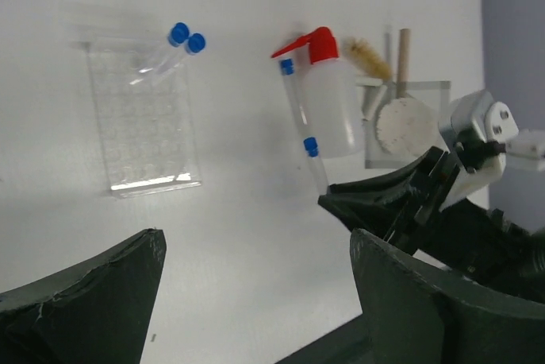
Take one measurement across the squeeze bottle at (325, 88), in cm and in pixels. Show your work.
Real span ≈ 14.9 cm
Edges: (299, 37), (357, 151)
Span in pixels = √((357 - 299)² + (151 - 37)²) = 128 px
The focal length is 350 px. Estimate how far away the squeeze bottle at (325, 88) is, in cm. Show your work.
Depth = focal length · real span / span in pixels = 350 · 14.9 / 128 = 40.7 cm
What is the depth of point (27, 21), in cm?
27.0
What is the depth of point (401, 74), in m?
0.499
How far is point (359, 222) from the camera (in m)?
0.331
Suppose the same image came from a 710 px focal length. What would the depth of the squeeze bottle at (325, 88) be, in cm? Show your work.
Depth = focal length · real span / span in pixels = 710 · 14.9 / 128 = 82.6 cm
